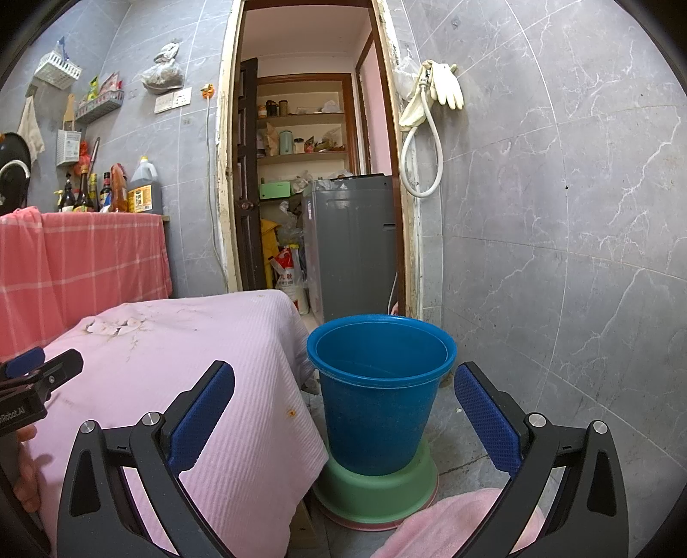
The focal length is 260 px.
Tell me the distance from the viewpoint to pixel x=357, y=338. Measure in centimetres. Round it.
57 cm
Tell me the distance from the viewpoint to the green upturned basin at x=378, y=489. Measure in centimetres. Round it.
40 cm
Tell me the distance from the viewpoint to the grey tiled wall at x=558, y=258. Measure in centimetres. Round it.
45 cm
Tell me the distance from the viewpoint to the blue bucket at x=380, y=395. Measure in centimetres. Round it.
35 cm
